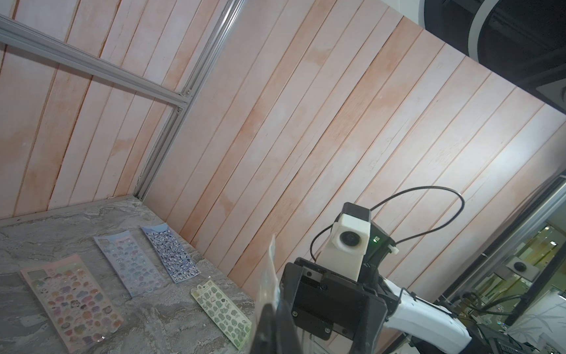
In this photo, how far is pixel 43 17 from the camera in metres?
0.368

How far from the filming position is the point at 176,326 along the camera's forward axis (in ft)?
1.616

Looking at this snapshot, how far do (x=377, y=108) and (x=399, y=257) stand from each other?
1.443ft

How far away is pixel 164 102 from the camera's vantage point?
0.705m

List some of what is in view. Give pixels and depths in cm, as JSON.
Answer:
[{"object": "table", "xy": [171, 325], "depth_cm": 48.7}]

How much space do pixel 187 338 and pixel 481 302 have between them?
78.3 centimetres

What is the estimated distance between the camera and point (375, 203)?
704mm

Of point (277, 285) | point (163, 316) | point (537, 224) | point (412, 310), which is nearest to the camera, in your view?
point (277, 285)

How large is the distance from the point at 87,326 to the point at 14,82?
435 millimetres

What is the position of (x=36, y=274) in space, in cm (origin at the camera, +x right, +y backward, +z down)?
(-48.2, -40.6, 17.8)

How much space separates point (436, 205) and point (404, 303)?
16.22 inches

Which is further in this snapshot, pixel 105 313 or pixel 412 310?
pixel 105 313

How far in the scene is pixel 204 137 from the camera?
0.771 m

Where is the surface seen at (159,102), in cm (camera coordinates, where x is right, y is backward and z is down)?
(-38.9, -68.7, -21.6)

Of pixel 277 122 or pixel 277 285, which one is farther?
pixel 277 122

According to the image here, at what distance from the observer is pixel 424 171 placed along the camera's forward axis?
0.669m

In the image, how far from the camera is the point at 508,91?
0.615 m

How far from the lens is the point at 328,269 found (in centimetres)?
26.3
